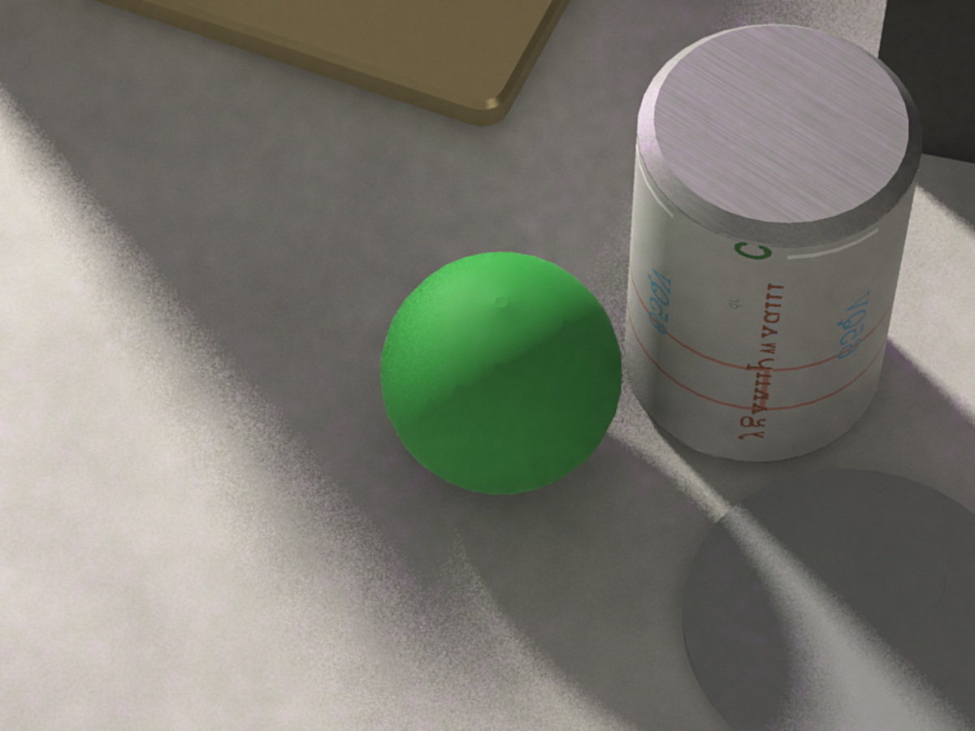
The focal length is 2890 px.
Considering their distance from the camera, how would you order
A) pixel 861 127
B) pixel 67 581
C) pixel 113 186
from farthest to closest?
pixel 113 186, pixel 67 581, pixel 861 127

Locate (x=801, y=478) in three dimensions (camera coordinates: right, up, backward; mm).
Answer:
(88, -32, -811)

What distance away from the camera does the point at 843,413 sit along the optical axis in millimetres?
808

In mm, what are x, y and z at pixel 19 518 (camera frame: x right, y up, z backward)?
(-131, -43, -810)

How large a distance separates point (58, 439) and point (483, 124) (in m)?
0.166

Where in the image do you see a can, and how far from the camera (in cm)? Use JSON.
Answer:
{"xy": [767, 239], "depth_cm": 73.0}

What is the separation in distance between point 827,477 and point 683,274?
0.090m

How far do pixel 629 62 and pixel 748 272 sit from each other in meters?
0.178

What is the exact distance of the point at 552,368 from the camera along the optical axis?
0.766 metres

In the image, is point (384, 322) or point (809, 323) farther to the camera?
point (384, 322)

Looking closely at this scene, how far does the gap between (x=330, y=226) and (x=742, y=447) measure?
0.484 feet

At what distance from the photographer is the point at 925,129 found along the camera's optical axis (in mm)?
873

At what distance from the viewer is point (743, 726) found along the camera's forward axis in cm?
76.7

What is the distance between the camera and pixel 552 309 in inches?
30.36

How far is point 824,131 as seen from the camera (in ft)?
2.448

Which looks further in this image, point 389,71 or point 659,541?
point 389,71

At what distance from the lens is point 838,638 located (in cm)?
78.2

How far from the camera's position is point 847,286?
75.2 centimetres
